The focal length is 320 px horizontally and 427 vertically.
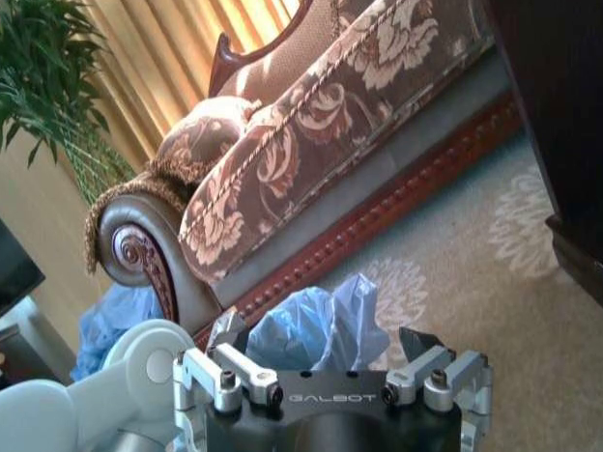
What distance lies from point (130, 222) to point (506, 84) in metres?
1.14

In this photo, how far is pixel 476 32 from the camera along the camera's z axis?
68.9 cm

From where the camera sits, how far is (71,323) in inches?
86.28

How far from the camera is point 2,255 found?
6.377ft

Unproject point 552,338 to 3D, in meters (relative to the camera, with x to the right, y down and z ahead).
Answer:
(0.389, 0.131, 0.476)

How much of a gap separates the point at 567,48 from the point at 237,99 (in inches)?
52.53

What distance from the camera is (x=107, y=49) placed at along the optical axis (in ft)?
7.85

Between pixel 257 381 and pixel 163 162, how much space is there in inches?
41.77

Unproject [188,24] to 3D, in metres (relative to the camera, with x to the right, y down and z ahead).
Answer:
(-0.837, -1.125, 2.354)

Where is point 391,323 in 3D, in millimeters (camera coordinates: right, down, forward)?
(217, 175, 749)

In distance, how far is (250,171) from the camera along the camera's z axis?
865mm

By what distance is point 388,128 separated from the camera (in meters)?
0.77

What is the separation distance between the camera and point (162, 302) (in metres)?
1.09

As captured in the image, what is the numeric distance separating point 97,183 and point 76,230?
62.7 centimetres

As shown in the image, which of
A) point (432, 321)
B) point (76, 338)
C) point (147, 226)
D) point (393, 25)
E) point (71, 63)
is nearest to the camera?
point (432, 321)

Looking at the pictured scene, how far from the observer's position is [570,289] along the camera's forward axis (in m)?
0.51

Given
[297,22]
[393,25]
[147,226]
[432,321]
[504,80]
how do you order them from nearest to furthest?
[432,321]
[393,25]
[504,80]
[147,226]
[297,22]

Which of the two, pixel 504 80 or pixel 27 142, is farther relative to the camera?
pixel 27 142

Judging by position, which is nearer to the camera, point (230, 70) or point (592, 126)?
point (592, 126)

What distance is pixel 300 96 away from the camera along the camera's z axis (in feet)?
2.67

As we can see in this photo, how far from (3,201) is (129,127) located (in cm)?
91.9

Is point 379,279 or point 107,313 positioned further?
point 107,313

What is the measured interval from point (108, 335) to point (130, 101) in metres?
1.66
